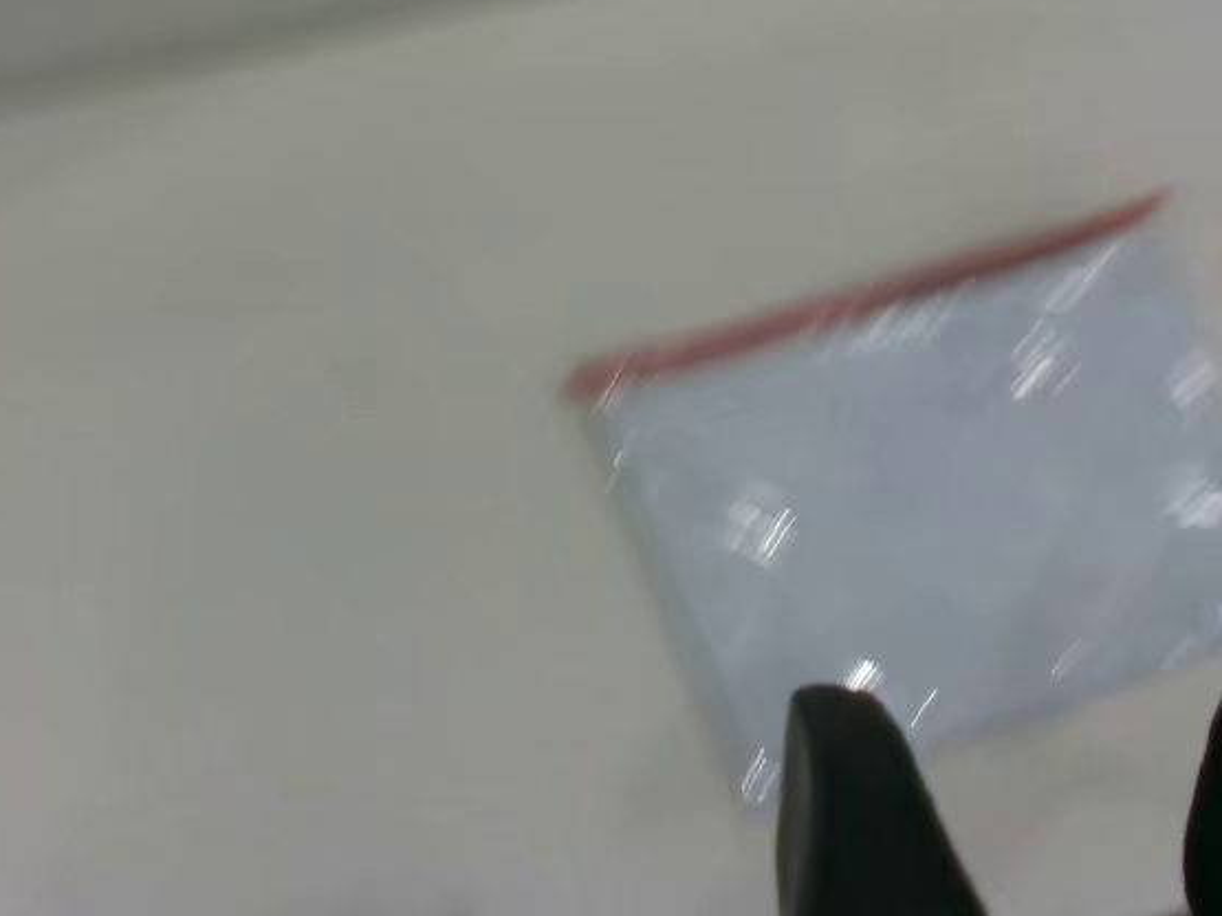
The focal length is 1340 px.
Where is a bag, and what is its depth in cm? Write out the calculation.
Location: (912, 503)
Edges: (863, 285), (1001, 722)
Size in the image = √((1001 − 863)² + (722 − 285)²) = 458 px
Actual size ≈ 19.5 cm
Distance = focal length × actual size / size in the image = 1340 × 19.5 / 458 = 57.1 cm
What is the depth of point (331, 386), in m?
0.563
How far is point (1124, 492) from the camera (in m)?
0.578
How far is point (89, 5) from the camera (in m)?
0.563
